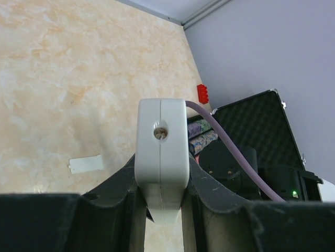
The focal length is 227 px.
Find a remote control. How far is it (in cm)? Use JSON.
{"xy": [162, 152], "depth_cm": 8.9}
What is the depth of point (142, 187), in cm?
9.3
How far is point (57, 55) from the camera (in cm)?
40.3
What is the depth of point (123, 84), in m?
0.52
